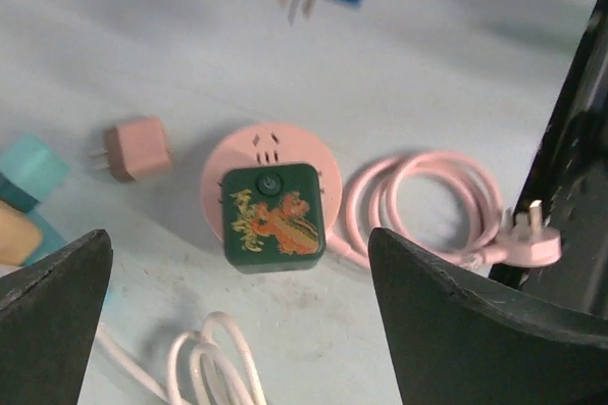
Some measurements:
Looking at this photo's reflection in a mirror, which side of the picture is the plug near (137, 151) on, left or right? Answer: right
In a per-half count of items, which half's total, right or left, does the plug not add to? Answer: right
